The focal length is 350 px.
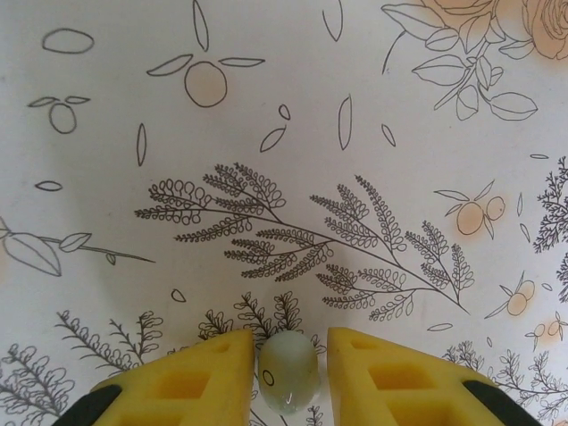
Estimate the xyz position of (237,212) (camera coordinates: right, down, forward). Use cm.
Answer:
(-1.1, 0.0, 8.4)

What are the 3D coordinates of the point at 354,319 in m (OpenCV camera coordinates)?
(0.021, 0.032, 0.104)

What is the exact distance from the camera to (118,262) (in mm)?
77

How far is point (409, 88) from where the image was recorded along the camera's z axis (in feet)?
0.30

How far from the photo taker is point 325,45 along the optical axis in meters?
0.08

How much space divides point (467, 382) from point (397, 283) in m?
0.05

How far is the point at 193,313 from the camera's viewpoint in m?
0.09

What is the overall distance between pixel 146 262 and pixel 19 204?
2.7cm

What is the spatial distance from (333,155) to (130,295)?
59 millimetres

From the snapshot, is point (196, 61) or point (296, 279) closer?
point (196, 61)

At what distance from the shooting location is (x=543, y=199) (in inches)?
4.78

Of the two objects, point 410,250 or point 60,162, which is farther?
point 410,250

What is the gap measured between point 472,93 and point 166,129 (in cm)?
8.5

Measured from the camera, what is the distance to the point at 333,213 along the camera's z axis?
9.3 centimetres

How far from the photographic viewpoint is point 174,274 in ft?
0.27

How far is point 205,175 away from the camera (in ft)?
0.26

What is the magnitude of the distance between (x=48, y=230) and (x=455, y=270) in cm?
11.4

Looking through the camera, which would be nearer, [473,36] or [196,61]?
[196,61]

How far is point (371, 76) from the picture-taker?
0.09 m

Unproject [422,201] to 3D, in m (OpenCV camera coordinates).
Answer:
(0.041, -0.003, 0.102)

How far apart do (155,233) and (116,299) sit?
18mm
